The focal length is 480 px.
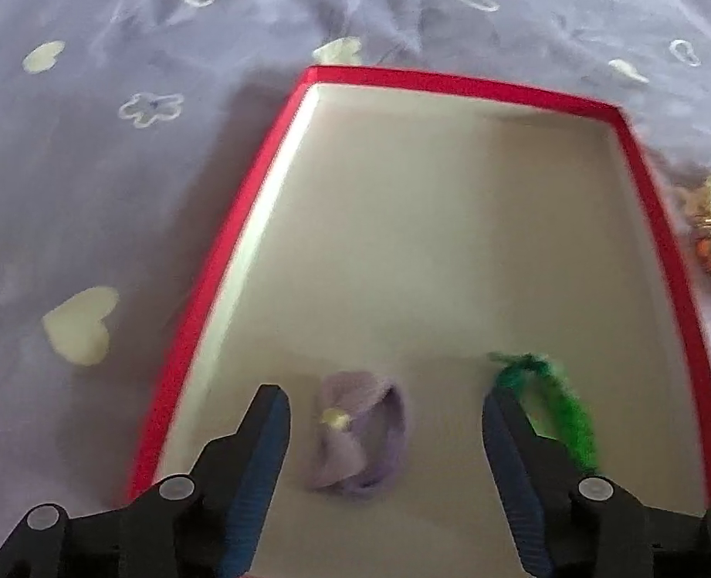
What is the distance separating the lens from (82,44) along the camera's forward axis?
299 mm

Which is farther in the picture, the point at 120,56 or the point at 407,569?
the point at 120,56

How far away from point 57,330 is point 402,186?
0.187 m

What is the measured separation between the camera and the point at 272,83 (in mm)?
298

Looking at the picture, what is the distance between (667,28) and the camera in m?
0.380

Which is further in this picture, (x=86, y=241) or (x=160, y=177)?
(x=160, y=177)

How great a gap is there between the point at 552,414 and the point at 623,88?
0.287 meters

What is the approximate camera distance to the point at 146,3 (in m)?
0.325

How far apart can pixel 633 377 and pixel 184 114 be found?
28.3cm

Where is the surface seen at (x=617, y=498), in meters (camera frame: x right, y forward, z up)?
(0.046, 0.069, -0.038)

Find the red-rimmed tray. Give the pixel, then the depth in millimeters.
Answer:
(208, 302), 185 millimeters

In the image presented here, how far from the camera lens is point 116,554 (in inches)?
2.58

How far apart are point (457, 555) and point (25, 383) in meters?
0.183

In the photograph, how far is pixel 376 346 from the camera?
19.6cm

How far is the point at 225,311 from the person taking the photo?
0.197 metres

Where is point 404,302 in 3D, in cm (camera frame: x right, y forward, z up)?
(2.2, 20.8, -0.6)

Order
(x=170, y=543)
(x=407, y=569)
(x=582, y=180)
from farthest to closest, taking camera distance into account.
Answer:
(x=582, y=180), (x=407, y=569), (x=170, y=543)

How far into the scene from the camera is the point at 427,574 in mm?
140
